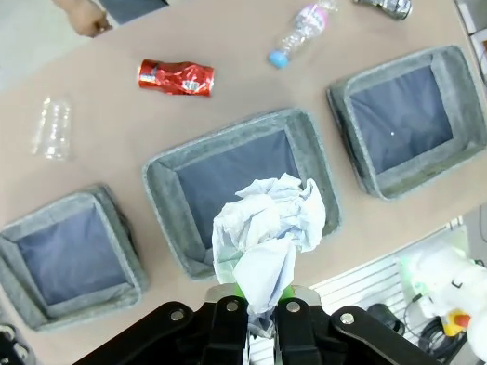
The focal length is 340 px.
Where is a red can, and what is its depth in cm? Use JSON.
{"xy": [185, 77], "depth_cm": 52.6}
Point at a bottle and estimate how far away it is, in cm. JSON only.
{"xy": [309, 23], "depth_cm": 51.9}
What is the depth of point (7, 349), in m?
1.360
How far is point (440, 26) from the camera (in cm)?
58.2
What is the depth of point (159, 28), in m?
0.554
